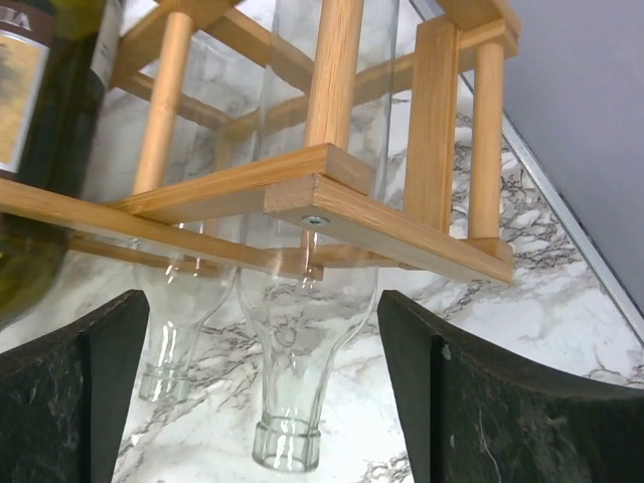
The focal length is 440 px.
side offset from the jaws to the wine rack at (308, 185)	Right by 1.2 cm
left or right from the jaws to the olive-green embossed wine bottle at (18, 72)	Left
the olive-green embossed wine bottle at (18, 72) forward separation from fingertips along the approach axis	9.3 cm
